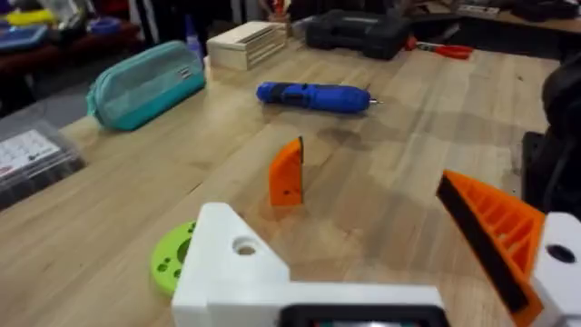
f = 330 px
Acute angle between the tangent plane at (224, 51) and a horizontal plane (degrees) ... 90
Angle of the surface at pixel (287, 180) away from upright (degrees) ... 8
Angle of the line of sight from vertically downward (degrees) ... 52
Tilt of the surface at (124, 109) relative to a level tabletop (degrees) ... 70
